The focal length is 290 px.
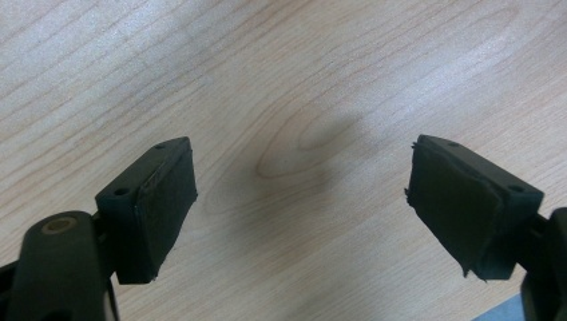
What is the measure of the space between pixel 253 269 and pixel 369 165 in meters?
0.074

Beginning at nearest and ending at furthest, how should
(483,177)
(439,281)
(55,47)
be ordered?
(483,177) < (55,47) < (439,281)

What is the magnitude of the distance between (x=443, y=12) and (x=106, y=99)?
0.143 metres

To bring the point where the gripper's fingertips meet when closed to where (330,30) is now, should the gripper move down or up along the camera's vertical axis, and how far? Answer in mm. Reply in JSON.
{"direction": "up", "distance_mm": 48}

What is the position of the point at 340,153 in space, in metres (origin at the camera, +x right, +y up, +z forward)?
(0.025, 0.003, 0.129)

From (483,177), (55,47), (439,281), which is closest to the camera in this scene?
(483,177)

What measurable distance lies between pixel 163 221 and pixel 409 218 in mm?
110

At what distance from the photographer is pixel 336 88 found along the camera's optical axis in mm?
122

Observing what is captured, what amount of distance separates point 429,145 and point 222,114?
80 millimetres

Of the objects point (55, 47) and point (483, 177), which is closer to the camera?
point (483, 177)

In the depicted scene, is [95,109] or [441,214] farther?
[95,109]

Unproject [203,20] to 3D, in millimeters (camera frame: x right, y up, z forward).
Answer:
(-31, 55, 114)

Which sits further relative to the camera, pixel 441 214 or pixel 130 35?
pixel 130 35

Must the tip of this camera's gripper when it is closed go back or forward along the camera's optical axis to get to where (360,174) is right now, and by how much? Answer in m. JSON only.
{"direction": "forward", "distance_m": 0.024}

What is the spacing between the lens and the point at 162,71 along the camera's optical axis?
11.8 centimetres

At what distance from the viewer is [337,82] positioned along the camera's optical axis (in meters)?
0.122

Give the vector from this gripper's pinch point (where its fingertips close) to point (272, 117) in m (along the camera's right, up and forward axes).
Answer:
(-0.010, 0.014, 0.016)

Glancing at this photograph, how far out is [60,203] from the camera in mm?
129

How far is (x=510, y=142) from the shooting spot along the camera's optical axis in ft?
0.429

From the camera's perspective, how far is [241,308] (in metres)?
0.145

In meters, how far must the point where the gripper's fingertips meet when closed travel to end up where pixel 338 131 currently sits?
0.028

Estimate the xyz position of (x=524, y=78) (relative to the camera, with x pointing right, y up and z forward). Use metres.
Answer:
(0.104, 0.036, 0.125)

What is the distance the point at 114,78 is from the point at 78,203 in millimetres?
59

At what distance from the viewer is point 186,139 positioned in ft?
0.326

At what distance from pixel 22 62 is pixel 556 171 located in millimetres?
237

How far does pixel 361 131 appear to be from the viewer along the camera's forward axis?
127 mm

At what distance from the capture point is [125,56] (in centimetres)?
11.6
